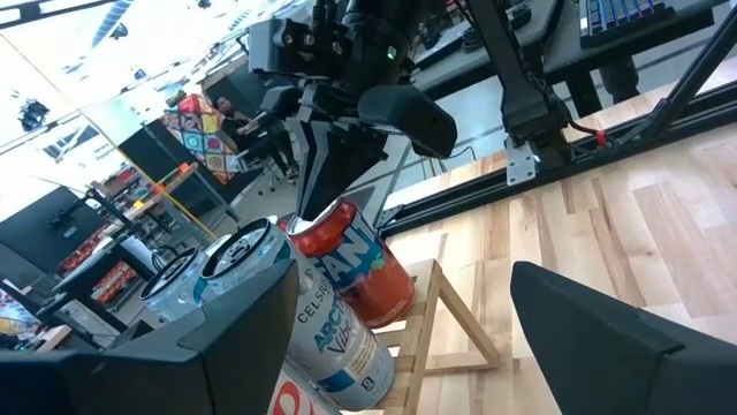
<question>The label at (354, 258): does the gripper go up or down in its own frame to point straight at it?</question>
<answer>Down.</answer>
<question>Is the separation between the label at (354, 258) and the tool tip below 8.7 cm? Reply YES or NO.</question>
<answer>NO.</answer>
